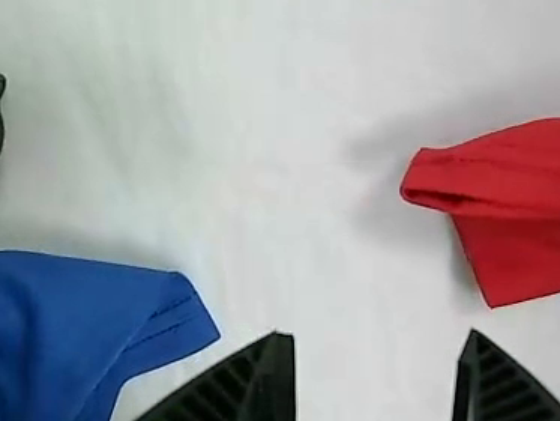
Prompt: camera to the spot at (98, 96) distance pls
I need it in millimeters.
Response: about 221 mm

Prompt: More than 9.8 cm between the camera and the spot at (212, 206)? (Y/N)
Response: Y

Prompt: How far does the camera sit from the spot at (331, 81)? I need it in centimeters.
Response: about 21.2 cm

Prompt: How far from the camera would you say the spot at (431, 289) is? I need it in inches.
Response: about 8.7 in

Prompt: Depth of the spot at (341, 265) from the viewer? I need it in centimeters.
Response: about 22.4 cm

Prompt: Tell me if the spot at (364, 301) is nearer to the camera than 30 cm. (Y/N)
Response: Y

